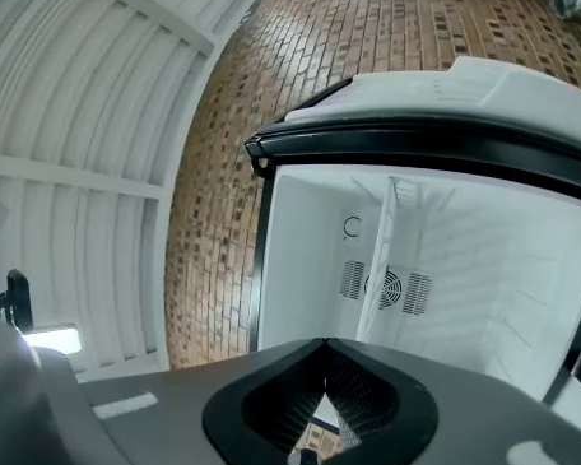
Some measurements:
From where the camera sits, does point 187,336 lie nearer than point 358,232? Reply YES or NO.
NO.
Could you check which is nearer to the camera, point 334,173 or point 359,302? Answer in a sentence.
Measured from the camera, the closer of point 334,173 and point 359,302 is point 334,173.
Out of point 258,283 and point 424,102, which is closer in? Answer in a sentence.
Of point 424,102 and point 258,283, the one nearer the lens is point 424,102.
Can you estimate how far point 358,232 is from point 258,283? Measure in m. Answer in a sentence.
The distance of point 258,283 from point 358,232 is about 0.245 m.
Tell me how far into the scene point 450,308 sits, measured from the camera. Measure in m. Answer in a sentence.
Seen from the camera, point 450,308 lies at a depth of 0.283 m.
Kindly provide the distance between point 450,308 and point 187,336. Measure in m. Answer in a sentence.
The real-world distance between point 450,308 and point 187,336 is approximately 1.389 m.
